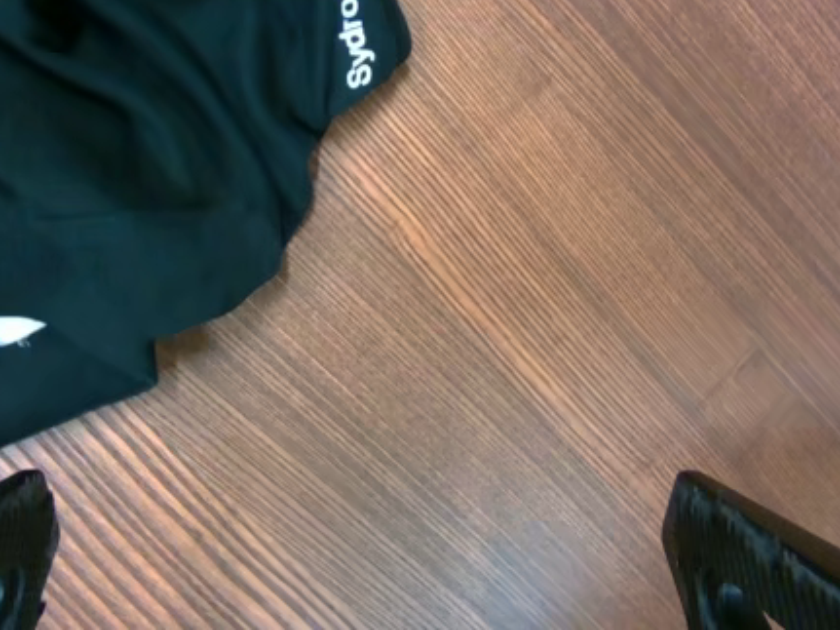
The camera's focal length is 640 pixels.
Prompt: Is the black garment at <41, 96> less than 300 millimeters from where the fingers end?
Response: Yes

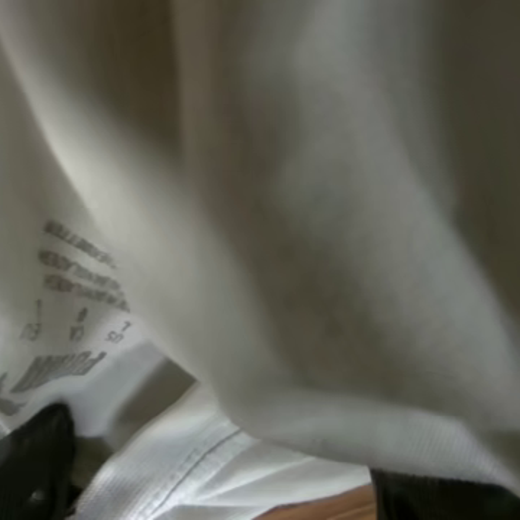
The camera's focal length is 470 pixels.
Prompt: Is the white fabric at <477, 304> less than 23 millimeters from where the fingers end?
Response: No

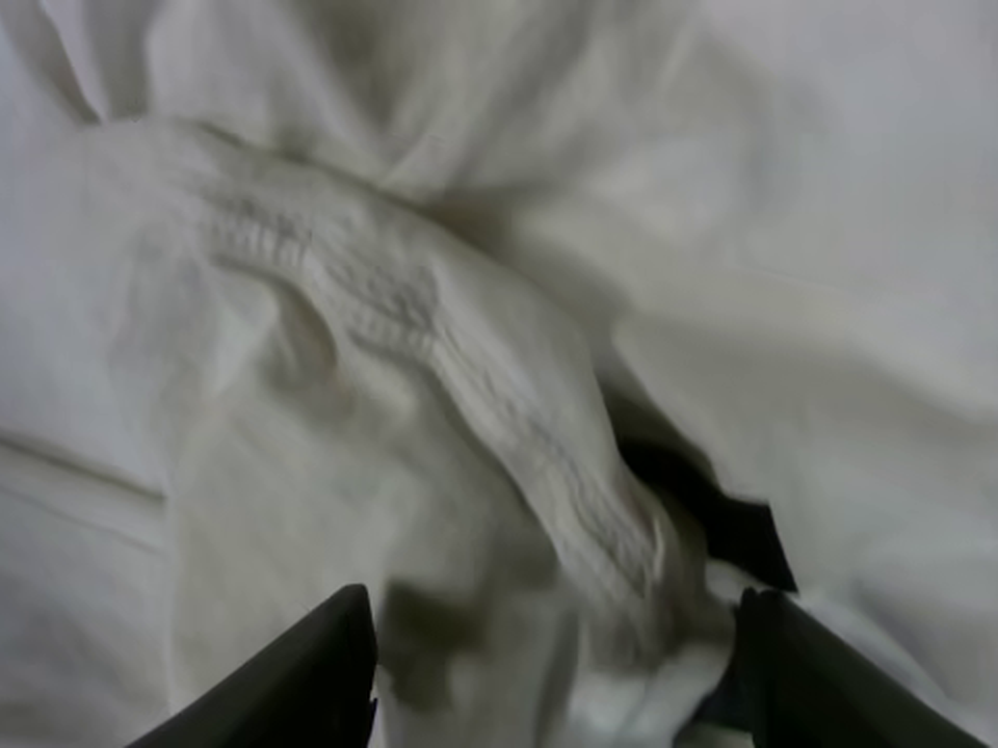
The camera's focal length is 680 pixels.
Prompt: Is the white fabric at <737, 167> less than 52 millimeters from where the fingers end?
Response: No

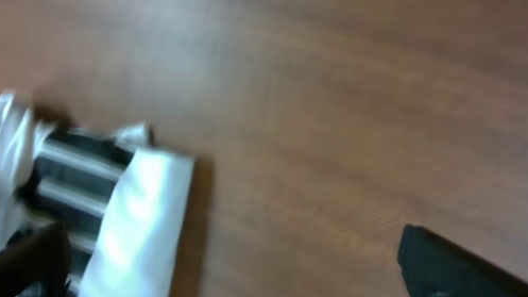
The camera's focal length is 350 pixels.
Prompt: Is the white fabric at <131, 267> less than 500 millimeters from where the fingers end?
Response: Yes

